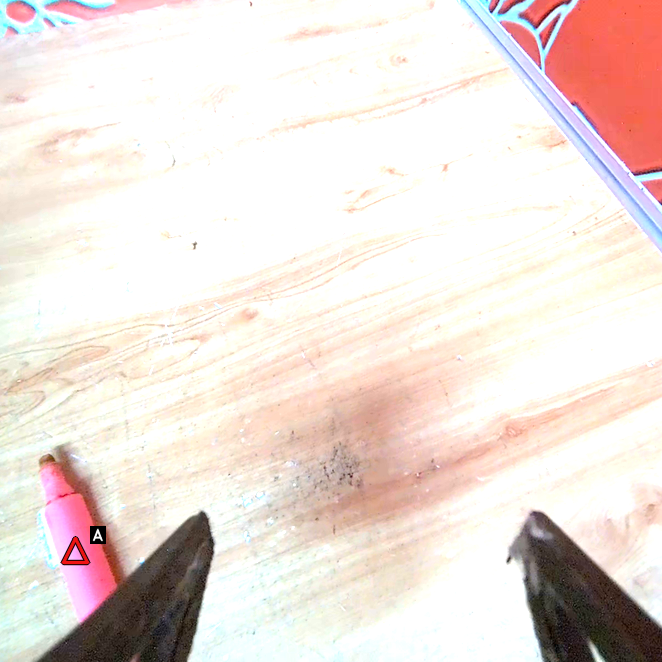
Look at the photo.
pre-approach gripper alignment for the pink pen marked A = 125 mm left, 69 mm down
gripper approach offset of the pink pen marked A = 42 mm
